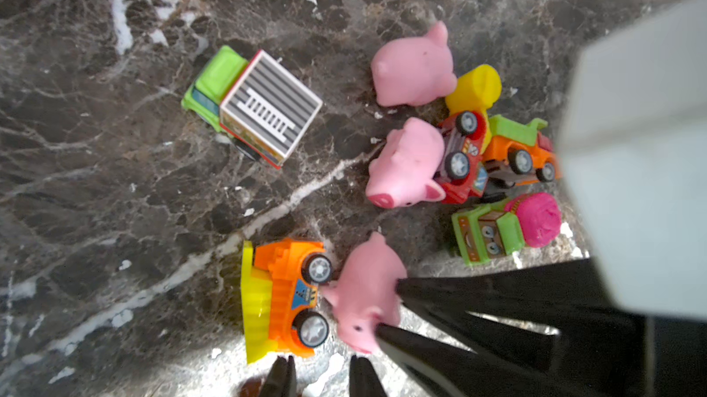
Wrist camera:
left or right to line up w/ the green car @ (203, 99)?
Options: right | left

left

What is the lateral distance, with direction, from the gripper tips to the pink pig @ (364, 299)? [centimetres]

right 1.8 cm

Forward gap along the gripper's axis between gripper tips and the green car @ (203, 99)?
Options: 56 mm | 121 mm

56 mm

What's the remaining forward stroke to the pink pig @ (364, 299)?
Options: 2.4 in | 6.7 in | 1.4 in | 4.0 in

1.4 in

